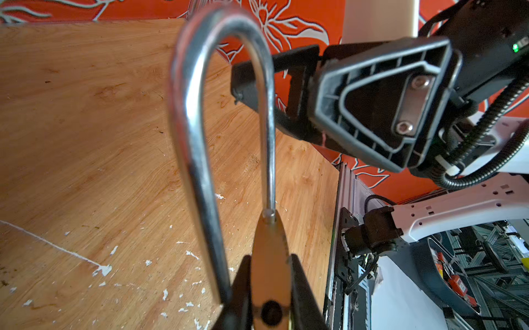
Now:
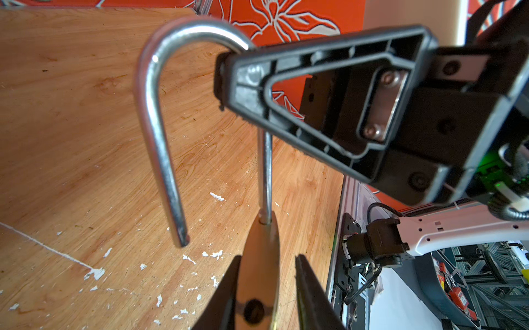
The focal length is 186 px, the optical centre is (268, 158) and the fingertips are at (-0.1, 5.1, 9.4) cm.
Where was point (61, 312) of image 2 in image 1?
[72, 307]
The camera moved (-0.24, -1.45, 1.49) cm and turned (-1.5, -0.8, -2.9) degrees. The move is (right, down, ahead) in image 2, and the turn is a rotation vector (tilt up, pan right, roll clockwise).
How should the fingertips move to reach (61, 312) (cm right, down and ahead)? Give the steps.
In image 1: (72, 307)
Lens distortion: small
Without the rotation = (72, 307) rotated by (1.5, 0.8, 2.9) degrees = (74, 287)
Shift in y = 287 - 312 = -25 px
Pixels from centre = 287 - 158 = 129 px
Depth = (focal length × move down - pixels from centre × move ahead) / shift = (186 × (-1.45) - 129 × 1.49) / (-25) = (-269.7 - 192.21) / (-25) = -461.91 / (-25) = 18.5 cm
Right of the camera ≈ -20.7 cm
Down from the camera ≈ 14.3 cm
Offset = (right, down, depth) - fingertips = (-20.7, 14.3, 18.5) - (-0.1, 5.1, 9.4) = (-20.6, 9.2, 9.1) cm
Would the fingertips close on that exact spot? no
